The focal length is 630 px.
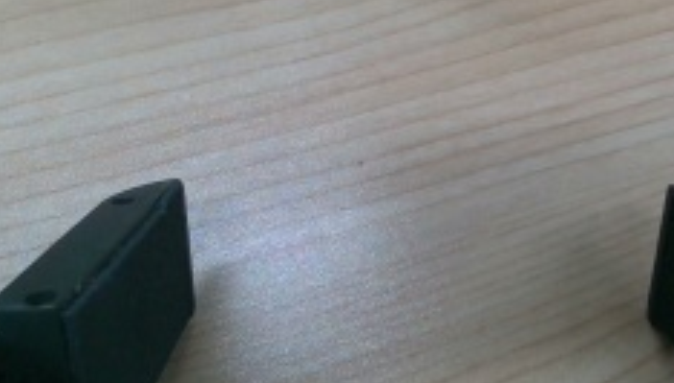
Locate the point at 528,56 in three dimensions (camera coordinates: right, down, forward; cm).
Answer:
(4.0, -2.8, 12.9)

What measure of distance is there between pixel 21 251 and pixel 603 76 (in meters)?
0.116

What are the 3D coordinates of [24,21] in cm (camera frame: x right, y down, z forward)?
(-6.6, -3.6, 13.5)

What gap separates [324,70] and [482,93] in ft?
0.106

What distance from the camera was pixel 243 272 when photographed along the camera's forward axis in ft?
0.358

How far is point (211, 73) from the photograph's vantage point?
12.8cm

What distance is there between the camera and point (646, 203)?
0.371 feet

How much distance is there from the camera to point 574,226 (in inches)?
4.39

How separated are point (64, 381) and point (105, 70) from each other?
0.268 ft

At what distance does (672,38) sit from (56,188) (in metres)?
0.128

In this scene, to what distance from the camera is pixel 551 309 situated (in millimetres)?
105

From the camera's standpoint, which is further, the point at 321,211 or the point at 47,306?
the point at 321,211

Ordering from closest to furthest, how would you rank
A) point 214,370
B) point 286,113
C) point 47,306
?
point 47,306
point 214,370
point 286,113

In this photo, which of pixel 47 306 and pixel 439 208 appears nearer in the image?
pixel 47 306

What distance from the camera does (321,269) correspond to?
0.358 feet

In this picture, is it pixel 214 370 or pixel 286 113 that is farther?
pixel 286 113

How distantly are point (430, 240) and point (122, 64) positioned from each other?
0.072m

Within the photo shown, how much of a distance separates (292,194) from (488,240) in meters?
0.036

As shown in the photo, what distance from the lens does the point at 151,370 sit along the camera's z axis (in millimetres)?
78

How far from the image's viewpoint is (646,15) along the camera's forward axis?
5.23 inches

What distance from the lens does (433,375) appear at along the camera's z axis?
0.329 ft

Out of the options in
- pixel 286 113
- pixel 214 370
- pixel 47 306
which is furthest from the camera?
pixel 286 113

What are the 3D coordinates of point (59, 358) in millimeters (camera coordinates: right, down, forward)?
(-27, 16, 62)
